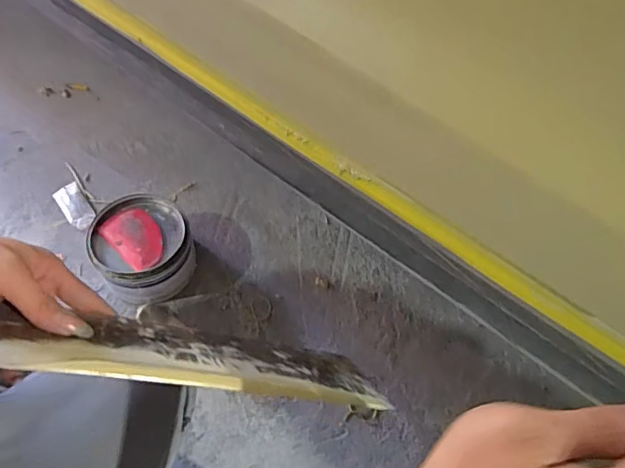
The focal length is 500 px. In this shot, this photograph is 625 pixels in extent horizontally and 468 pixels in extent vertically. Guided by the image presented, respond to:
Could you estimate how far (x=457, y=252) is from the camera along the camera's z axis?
13.76 inches

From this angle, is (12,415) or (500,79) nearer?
(500,79)

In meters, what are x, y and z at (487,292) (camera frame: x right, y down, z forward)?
(0.131, 0.044, 0.376)

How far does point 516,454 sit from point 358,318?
0.60m

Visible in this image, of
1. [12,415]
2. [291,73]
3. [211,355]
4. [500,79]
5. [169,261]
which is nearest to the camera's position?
[500,79]

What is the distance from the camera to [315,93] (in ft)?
1.02

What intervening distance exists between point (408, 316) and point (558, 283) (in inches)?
21.03

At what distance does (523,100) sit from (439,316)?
0.63 meters

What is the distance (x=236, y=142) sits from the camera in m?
0.56

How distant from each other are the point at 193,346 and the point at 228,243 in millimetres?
481

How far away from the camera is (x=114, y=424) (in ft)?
1.49

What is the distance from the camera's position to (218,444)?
2.341ft

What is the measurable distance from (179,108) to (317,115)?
0.72 m

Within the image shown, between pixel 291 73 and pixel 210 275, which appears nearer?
pixel 291 73

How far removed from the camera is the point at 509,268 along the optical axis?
0.33 metres

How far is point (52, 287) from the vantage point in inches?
14.36

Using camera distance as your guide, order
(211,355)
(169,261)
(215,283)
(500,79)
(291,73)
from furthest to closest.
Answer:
(215,283) → (169,261) → (211,355) → (291,73) → (500,79)

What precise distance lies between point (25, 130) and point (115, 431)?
71.6cm

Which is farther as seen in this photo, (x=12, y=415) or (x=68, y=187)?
(x=68, y=187)

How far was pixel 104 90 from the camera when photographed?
1001mm

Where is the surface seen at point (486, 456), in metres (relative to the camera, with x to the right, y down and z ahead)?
(0.083, 0.106, 0.240)

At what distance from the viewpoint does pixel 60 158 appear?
0.90 metres

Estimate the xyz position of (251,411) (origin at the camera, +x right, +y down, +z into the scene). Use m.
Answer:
(-0.091, 0.265, 0.737)
